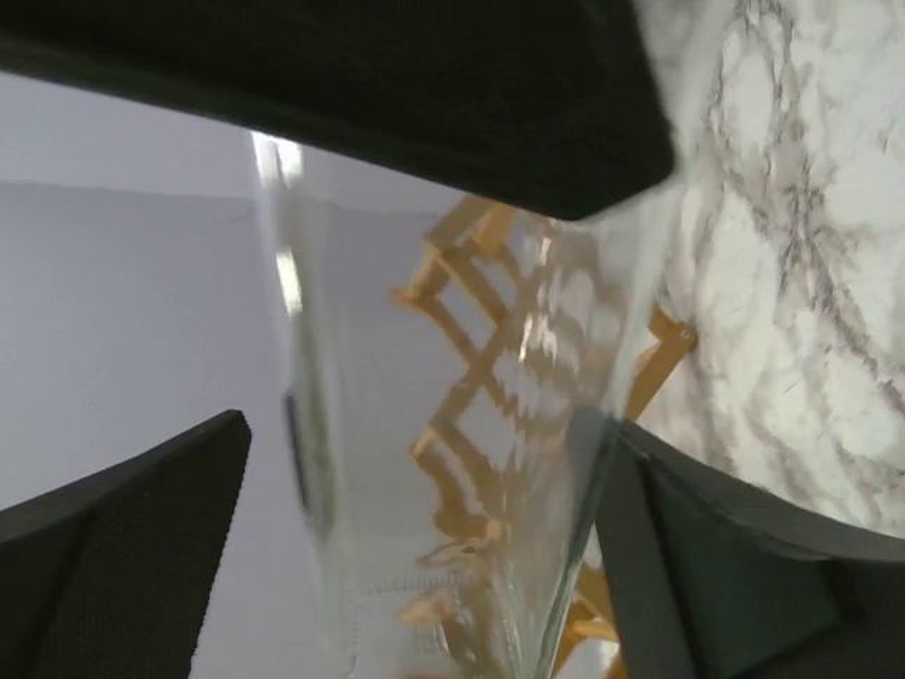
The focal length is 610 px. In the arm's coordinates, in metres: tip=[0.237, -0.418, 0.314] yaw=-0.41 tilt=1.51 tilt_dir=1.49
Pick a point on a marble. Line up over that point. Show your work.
Marble: at (849, 395)
Going straight down, the gripper lands: right of the image
Error right in the image ~ -0.153 m
Error up in the image ~ 0.066 m
Image right, in the arm's axes = (cos(yaw), sin(yaw)) = (cos(-0.41), sin(-0.41)) = (0.917, -0.399)
Image up, in the arm's axes = (-sin(yaw), cos(yaw)) = (0.399, 0.917)
Move = error right * image right + error up * image up = -0.153 * (0.917, -0.399) + 0.066 * (0.399, 0.917) = (-0.114, 0.122) m
Target = tip + move = (0.237, -0.418) + (-0.114, 0.122) = (0.123, -0.296) m
Length of the move = sqrt((-0.114)**2 + 0.122**2) = 0.167 m
Lined up to begin with (within 0.02 m)? 0.167 >= 0.02, so no
